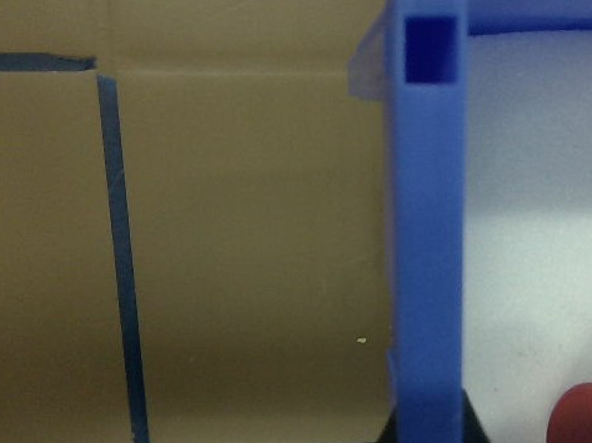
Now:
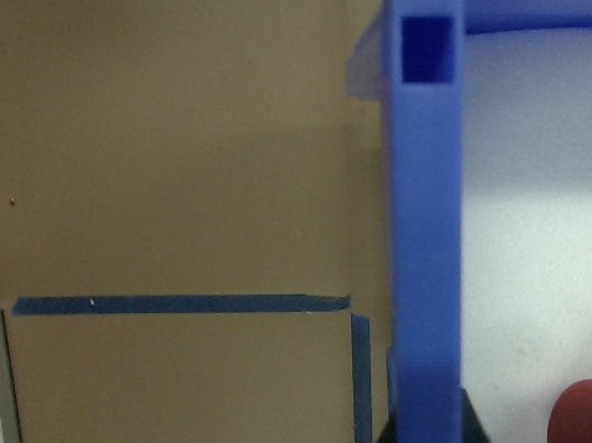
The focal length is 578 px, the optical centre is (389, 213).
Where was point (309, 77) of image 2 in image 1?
out of view
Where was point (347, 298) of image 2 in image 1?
[93, 59]
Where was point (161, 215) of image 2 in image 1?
out of view
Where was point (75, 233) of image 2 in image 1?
out of view
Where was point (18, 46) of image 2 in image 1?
out of view
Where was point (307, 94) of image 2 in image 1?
out of view
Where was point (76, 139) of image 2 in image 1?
out of view
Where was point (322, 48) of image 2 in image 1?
out of view
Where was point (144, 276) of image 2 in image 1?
out of view
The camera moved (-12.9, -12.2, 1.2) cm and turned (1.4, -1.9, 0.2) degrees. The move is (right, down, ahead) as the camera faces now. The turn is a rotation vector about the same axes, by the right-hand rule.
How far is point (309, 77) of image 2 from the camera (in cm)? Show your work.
In image 1: out of view, so can't triangulate
Depth by eye ~ 29.2 cm
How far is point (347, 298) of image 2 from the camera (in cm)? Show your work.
In image 1: (93, 59)
Lens distortion: small
With the camera's turn undone = (93, 59) rotated by (-1.4, 1.9, -0.2) degrees = (118, 77)
Disparity in x = 118 - 347 = -229 px
Pixels from centre = 118 - 389 = -271 px
Depth = (focal length * move right - pixels from centre * move ahead) / disparity = (578 * (-12.9) - (-271) * 1.2) / (-229) = (-7456.2 - (-325.2)) / (-229) = -7131 / (-229) = 31.1 cm
